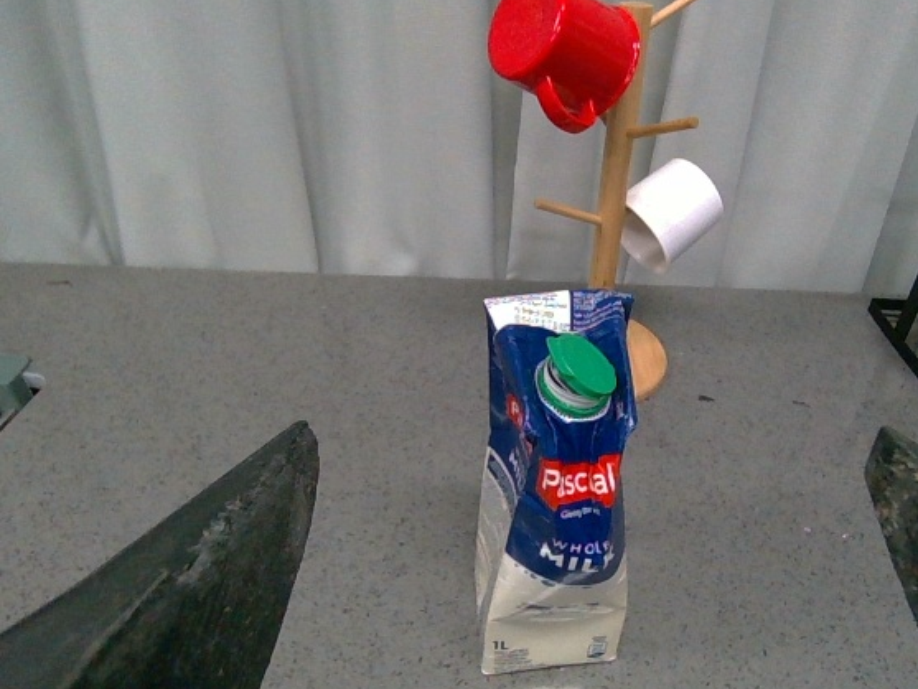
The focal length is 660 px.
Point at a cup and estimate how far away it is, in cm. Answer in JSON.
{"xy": [566, 45], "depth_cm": 38.1}
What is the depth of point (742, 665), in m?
0.36
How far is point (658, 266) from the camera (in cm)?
53.4
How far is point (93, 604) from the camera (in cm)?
6.3
